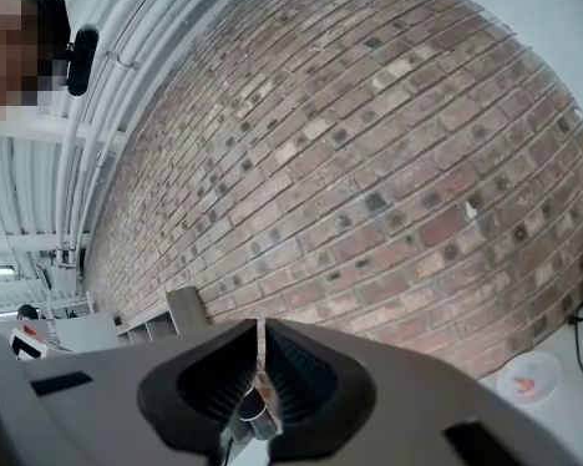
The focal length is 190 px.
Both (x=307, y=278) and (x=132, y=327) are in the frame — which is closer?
(x=307, y=278)

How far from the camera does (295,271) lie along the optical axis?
1.619 ft

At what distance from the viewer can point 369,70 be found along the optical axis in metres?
0.386

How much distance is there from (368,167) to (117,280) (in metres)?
1.802

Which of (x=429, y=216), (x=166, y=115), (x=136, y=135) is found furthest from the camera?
(x=136, y=135)

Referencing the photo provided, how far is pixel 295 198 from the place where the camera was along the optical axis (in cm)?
48.7

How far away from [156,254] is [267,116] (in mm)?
826

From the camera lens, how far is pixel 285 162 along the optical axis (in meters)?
0.494

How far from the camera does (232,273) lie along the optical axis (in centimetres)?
58.5

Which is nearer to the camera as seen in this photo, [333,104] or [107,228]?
[333,104]

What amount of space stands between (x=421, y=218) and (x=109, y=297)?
7.719 ft

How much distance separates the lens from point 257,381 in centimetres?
55.5

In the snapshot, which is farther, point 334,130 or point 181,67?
point 181,67

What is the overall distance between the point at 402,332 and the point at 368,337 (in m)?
0.083

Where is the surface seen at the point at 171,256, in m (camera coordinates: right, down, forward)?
(-0.539, 0.109, 0.733)

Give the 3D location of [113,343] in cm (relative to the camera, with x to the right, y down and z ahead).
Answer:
(-136.2, 90.8, 95.7)

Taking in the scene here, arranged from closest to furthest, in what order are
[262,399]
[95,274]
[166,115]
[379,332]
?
[379,332] < [262,399] < [166,115] < [95,274]

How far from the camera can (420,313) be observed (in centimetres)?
37.3

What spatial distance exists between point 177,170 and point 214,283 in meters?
0.522

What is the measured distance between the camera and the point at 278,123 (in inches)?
19.60

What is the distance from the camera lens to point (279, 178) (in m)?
0.504

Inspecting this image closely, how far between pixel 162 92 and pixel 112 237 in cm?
119.5

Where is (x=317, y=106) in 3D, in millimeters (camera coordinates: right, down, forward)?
(78, -338, 450)
